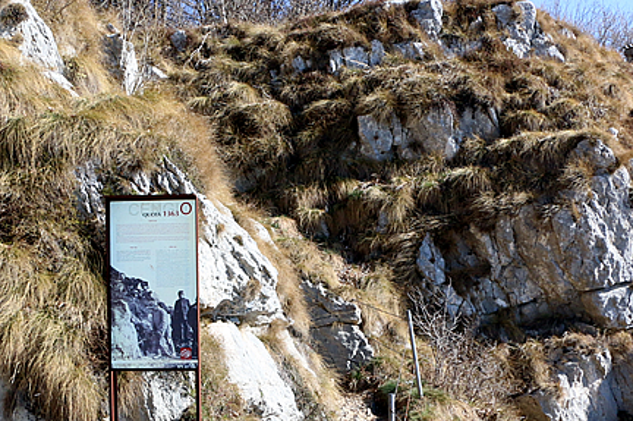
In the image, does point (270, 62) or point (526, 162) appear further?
point (270, 62)

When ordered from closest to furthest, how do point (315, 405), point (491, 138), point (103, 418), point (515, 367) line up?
point (103, 418)
point (315, 405)
point (515, 367)
point (491, 138)

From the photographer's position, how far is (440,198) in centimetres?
1374

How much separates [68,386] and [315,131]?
8882mm

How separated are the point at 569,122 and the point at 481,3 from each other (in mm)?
3953

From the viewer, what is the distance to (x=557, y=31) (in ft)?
56.1

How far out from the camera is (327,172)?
47.0 ft

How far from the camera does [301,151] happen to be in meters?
14.6

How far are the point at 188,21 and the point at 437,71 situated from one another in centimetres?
948

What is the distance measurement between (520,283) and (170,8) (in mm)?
12669

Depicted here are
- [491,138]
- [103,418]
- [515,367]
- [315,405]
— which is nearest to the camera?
[103,418]

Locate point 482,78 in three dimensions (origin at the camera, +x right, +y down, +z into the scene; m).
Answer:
(3.06, -2.43, 15.02)

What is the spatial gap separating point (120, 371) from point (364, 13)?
11.7 metres

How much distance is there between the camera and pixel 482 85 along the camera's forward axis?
48.8 feet

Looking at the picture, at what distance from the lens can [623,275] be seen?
12969 mm

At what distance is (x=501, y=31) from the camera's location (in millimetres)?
16533

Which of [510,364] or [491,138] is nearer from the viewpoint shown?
[510,364]

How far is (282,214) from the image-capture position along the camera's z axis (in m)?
13.7

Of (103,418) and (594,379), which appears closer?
(103,418)

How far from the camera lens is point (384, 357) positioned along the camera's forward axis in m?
11.2

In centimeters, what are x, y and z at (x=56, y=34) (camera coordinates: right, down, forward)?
(-390, -263, 1143)

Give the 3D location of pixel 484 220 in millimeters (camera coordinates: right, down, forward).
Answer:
(2775, 194, 13296)

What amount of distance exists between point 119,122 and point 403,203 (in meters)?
6.24
